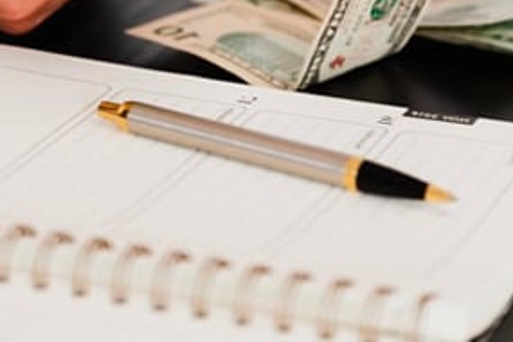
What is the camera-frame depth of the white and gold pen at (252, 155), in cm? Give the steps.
Opposite edges: (96, 108), (452, 200)
Real size across the line of sight ≈ 11.5 cm
Size in pixels = √((452 − 96)² + (200 − 108)²) = 368 px
Focal length ≈ 2290 px
Depth = focal length × real size / size in pixels = 2290 × 11.5 / 368 = 71.6 cm
